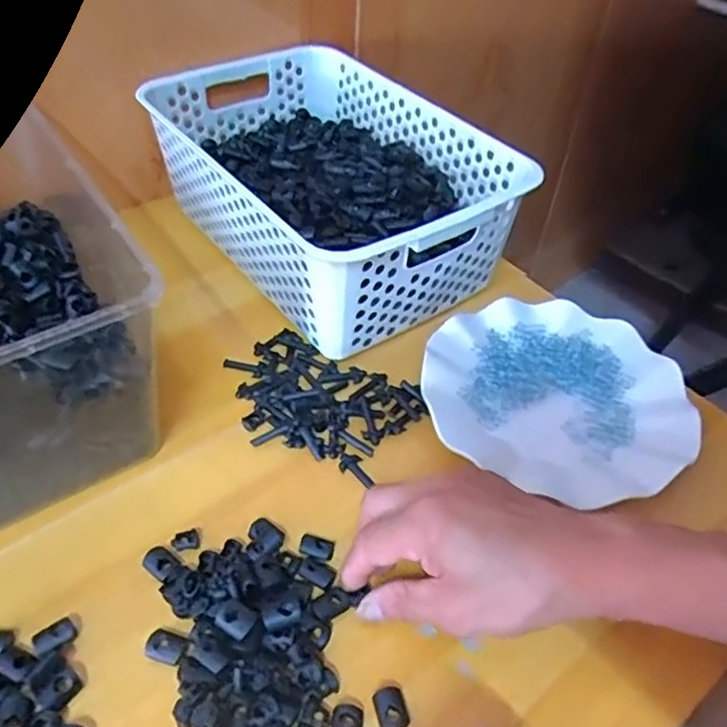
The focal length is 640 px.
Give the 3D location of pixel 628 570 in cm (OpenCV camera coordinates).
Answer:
(12.2, 9.6, 29.7)

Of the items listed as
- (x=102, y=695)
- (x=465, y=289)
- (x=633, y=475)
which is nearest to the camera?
(x=102, y=695)

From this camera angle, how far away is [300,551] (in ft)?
1.248

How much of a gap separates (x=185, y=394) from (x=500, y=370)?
23.1cm

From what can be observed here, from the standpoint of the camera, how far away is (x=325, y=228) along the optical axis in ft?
1.660

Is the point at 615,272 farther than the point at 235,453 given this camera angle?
Yes

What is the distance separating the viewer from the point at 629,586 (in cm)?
29.8

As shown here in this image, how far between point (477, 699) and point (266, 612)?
0.118 m

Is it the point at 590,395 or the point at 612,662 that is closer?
the point at 612,662

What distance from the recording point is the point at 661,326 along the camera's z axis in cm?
134.6

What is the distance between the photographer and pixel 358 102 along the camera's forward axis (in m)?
0.623

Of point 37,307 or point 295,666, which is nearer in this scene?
point 295,666

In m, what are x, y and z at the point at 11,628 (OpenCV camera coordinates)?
(-0.189, 0.143, 0.346)

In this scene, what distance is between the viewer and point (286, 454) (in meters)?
0.430

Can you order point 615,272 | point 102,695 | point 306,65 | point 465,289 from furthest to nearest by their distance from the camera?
point 615,272, point 306,65, point 465,289, point 102,695

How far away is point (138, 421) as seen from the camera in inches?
15.38

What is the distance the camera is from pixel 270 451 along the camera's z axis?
16.98 inches

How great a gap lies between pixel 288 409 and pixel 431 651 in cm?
18.5

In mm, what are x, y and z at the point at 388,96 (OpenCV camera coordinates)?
(23, -243, 586)

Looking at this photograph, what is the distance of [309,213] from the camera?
518 millimetres

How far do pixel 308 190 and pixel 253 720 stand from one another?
0.390 metres

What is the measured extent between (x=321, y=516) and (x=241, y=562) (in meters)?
0.057

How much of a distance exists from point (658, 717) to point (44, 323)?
1.457 feet
